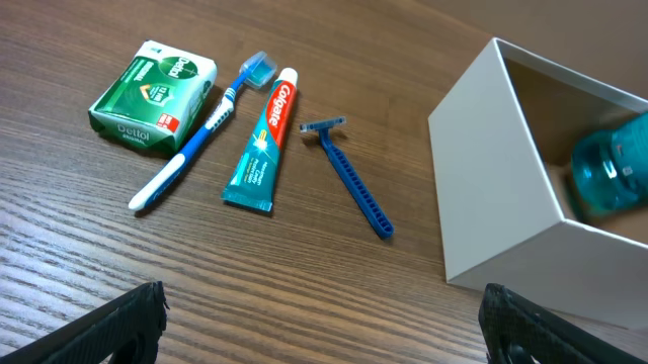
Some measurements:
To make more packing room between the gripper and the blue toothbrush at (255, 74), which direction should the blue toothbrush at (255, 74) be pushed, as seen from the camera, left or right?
left
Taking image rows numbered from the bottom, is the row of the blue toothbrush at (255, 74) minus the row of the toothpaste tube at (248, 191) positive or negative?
positive
